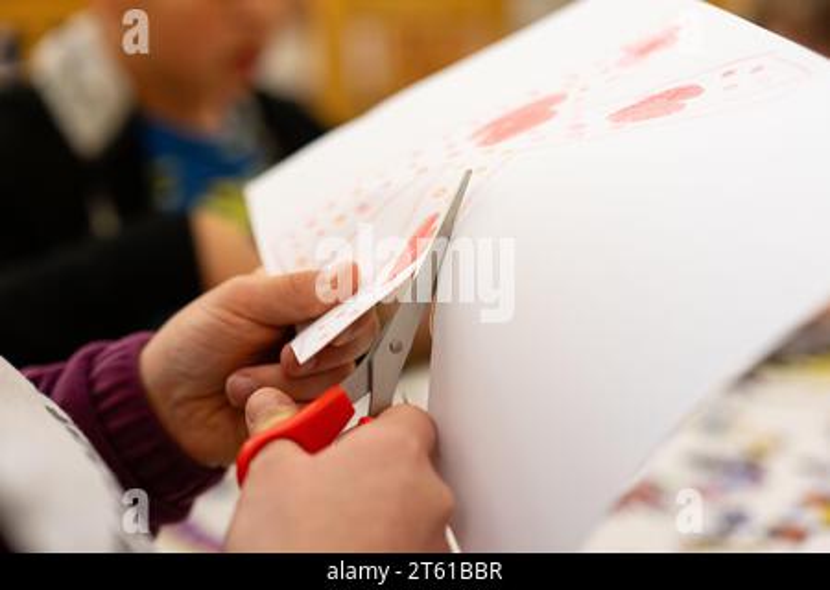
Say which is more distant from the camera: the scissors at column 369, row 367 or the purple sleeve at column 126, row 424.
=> Probably the purple sleeve.
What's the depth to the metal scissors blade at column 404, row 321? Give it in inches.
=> It's about 17.6 in away.
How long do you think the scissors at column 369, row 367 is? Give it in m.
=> Around 0.121 m long.
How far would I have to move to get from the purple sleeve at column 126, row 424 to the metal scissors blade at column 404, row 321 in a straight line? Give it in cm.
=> Roughly 14.1 cm.
